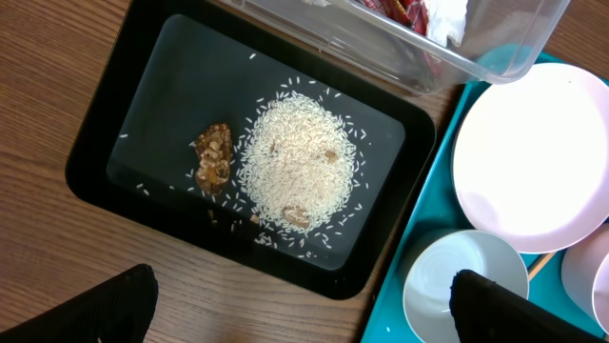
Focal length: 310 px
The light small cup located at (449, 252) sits 12.4 in from the camera.
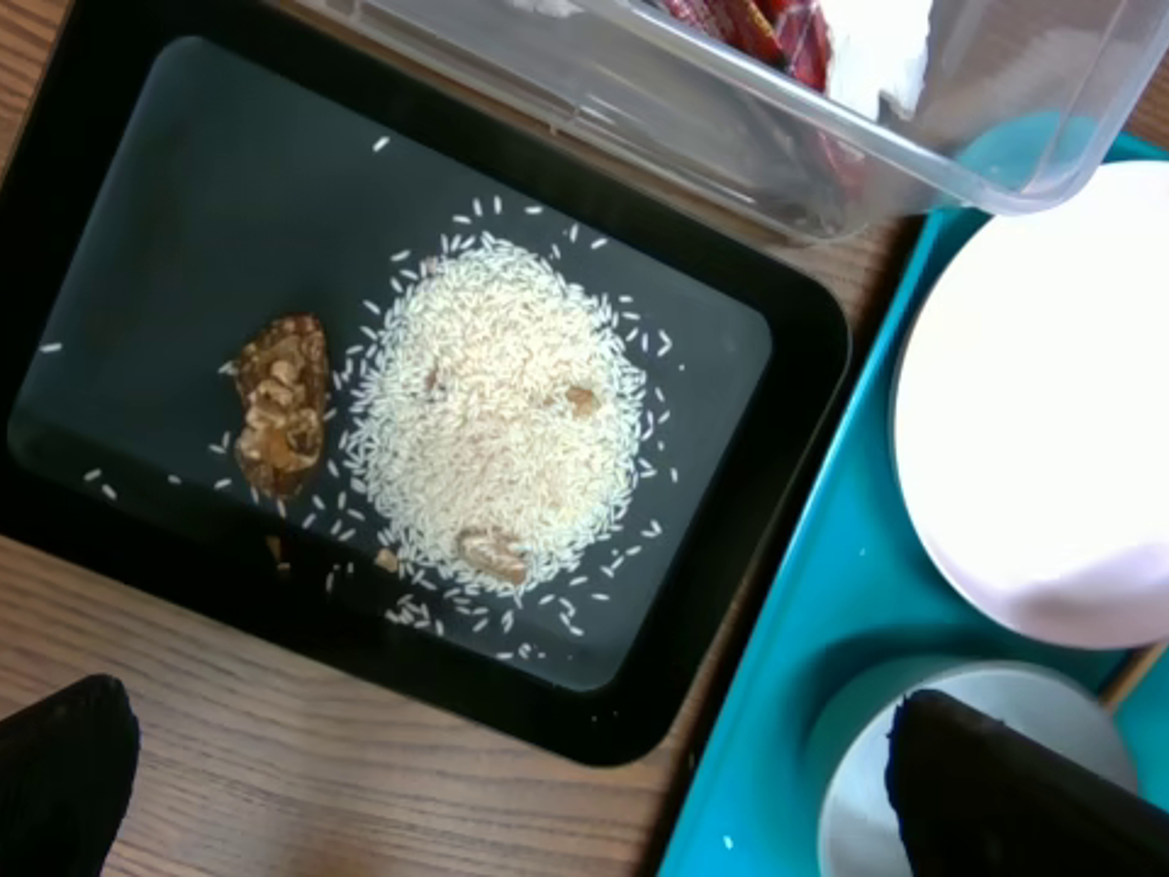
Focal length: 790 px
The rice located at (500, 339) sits 11.4 in from the camera.
